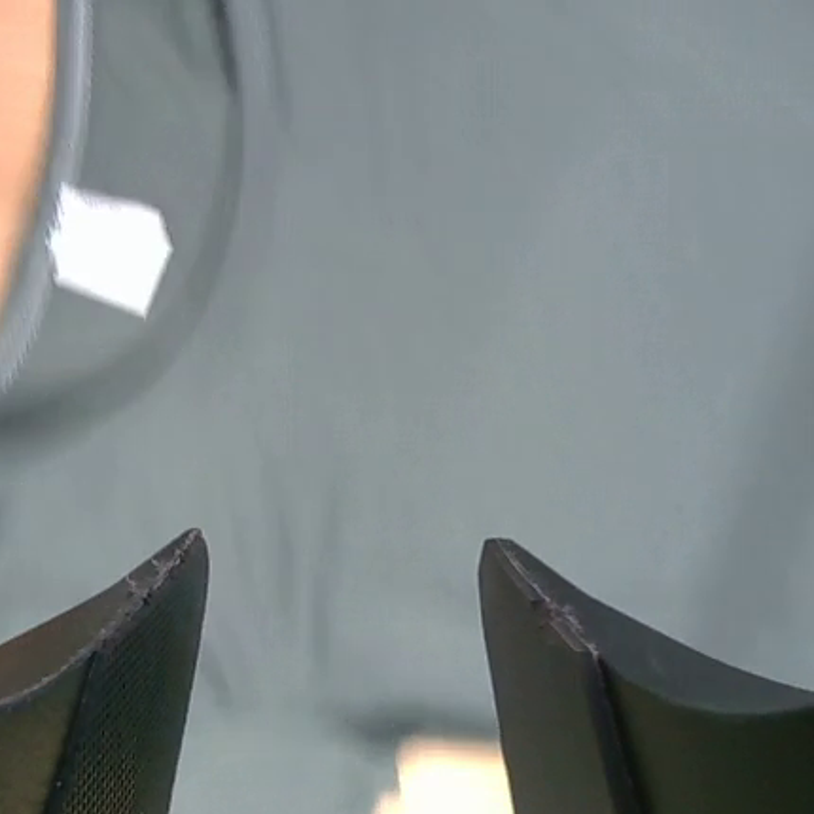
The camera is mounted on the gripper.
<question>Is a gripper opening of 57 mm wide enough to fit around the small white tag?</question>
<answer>Yes.</answer>
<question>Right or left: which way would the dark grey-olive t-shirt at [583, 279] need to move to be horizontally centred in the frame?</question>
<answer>Left.</answer>
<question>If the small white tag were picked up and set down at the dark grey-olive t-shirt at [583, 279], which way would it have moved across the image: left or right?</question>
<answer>Right.</answer>
